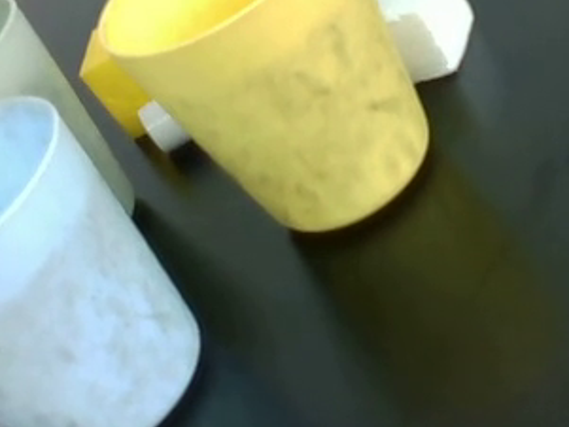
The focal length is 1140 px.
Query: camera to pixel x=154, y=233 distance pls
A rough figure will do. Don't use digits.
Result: Four hundred six millimetres.
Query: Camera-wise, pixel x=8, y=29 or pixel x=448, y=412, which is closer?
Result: Pixel x=448, y=412.
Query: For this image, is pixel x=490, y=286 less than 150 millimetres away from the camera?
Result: No.
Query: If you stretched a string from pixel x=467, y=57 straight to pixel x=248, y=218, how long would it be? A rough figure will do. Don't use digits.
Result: Ninety-one millimetres.
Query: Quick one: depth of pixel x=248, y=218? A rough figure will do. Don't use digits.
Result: Three hundred eighty-three millimetres.
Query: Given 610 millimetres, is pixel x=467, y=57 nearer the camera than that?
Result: Yes.
